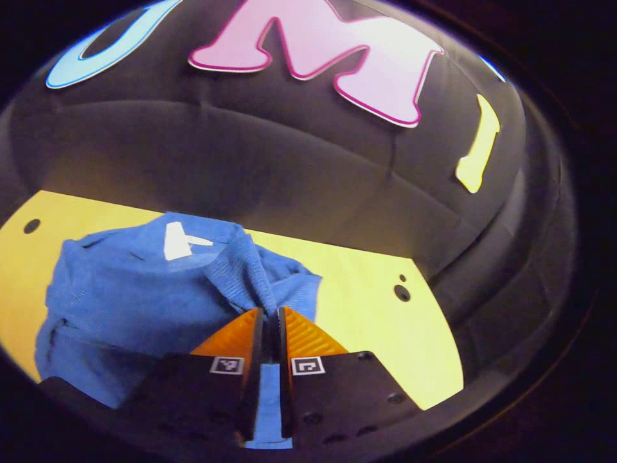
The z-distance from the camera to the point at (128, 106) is 14.9 centimeters.
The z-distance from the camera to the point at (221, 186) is 29.8 centimeters.
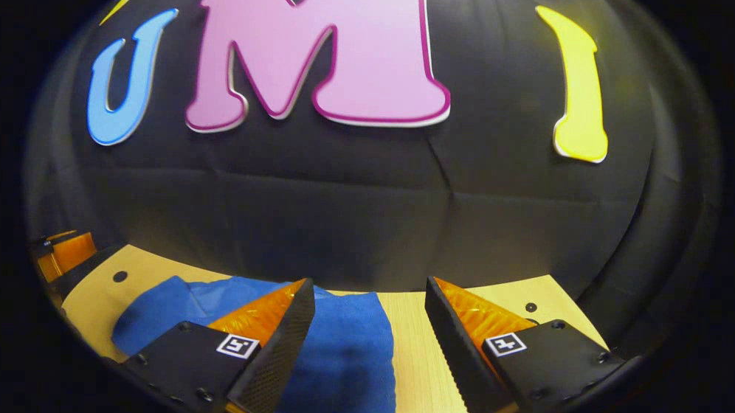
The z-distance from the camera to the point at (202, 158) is 26.7 centimeters.
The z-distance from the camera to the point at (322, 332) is 28.5 centimeters.
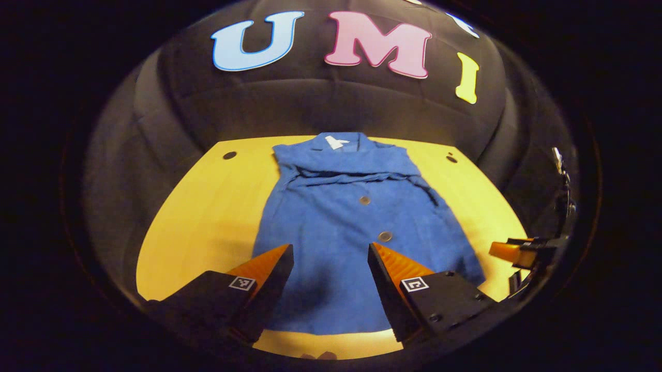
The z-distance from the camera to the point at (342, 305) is 17.6 centimeters.
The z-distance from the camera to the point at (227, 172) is 41.1 centimeters.
